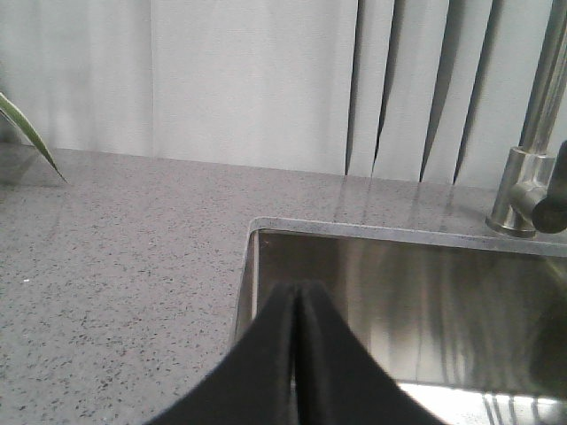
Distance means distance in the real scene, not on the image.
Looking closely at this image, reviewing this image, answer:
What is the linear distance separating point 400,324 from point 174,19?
458 millimetres

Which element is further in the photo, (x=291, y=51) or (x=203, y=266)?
(x=291, y=51)

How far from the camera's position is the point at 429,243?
1.482 feet

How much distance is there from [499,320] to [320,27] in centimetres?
40.9

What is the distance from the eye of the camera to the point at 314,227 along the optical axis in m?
0.448

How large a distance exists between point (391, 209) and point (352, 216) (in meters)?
0.058

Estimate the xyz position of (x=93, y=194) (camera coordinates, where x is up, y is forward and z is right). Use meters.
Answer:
(-0.002, 0.481, -0.199)

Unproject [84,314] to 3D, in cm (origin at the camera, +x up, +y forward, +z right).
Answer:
(-8.2, 29.4, -12.8)

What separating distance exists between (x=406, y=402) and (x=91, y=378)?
0.232 metres

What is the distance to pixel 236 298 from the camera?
318 millimetres

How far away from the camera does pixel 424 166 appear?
618 millimetres

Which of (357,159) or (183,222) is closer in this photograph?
(183,222)

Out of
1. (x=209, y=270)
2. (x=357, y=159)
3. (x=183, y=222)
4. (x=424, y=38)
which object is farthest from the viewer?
(x=357, y=159)

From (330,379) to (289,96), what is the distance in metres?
0.540

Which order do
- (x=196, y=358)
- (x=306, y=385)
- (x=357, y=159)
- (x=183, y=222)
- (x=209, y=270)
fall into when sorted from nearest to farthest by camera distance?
1. (x=306, y=385)
2. (x=196, y=358)
3. (x=209, y=270)
4. (x=183, y=222)
5. (x=357, y=159)

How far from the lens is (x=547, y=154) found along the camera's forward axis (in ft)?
1.517

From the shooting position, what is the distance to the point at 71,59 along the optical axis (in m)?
0.573

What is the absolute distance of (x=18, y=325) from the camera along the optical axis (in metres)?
0.280

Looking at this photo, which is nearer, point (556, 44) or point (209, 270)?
point (209, 270)

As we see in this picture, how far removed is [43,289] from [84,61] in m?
0.361

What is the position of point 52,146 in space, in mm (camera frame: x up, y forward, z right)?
(65, 615, -311)

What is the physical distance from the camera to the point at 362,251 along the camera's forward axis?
0.459 m

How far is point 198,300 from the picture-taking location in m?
0.319
